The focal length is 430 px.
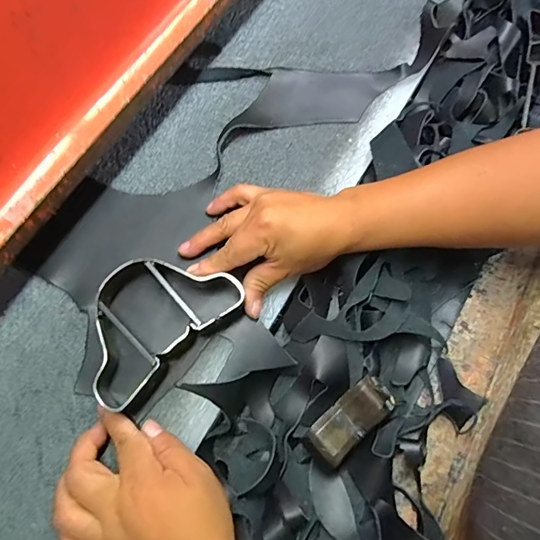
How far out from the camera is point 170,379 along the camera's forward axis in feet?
1.22

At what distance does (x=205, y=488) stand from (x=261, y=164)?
0.925 feet

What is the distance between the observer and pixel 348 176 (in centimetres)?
42.4

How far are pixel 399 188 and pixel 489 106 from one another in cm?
19.1

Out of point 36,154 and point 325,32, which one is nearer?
point 36,154

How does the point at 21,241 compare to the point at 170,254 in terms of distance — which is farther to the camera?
the point at 170,254

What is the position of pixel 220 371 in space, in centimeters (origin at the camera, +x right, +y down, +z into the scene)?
(-4.1, 8.3, 37.2)

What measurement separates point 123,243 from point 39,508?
21.6cm

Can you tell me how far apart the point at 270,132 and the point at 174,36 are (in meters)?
0.13

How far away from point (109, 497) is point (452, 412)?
0.899 ft

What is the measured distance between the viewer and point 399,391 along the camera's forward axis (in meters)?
0.37

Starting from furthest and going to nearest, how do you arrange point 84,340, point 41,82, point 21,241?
point 84,340 → point 21,241 → point 41,82

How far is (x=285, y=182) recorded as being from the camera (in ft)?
1.38

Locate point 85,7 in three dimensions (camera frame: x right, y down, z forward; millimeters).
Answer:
(-135, -194, 305)

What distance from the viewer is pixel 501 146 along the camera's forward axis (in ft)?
1.10

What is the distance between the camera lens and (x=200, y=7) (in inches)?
15.46

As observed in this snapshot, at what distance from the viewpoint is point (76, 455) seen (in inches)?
12.64

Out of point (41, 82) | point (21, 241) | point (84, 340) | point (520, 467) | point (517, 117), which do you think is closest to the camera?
point (520, 467)

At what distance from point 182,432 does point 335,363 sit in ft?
0.45

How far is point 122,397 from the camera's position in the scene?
14.36 inches

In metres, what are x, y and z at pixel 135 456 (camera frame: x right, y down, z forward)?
(-0.095, 0.132, 0.325)

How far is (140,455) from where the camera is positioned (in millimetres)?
324
